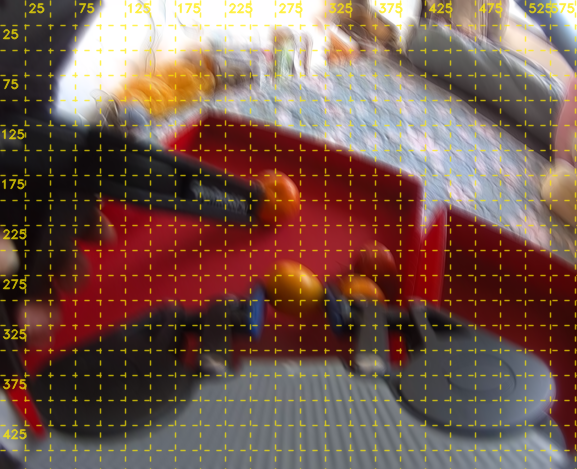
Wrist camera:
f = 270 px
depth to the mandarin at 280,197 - 20.3 centimetres
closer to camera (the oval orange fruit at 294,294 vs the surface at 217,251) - The oval orange fruit at 294,294
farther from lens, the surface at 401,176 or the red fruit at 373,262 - The surface at 401,176
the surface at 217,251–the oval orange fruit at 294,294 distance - 9.5 centimetres
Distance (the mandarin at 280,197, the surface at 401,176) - 11.6 centimetres
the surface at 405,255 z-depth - 20.0 centimetres
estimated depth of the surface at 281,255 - 20.2 centimetres
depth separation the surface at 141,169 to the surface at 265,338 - 9.3 centimetres
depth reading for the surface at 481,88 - 45.9 centimetres
